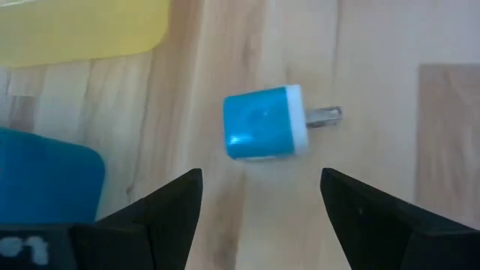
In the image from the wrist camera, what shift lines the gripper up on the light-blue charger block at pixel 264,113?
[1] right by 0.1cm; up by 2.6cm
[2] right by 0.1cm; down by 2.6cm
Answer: 1
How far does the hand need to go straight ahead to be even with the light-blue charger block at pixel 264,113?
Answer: 1.8cm
